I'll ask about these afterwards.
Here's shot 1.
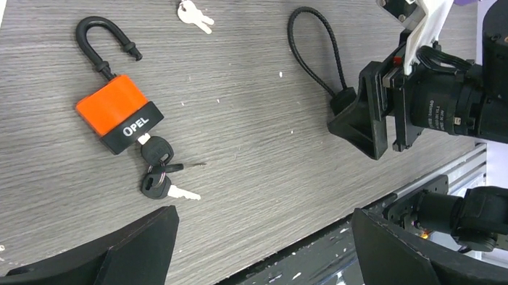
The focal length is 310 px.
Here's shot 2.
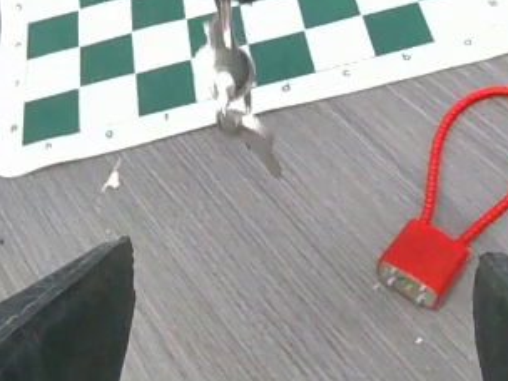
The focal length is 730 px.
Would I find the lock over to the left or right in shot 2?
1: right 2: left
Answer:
1
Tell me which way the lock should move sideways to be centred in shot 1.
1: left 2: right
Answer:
2
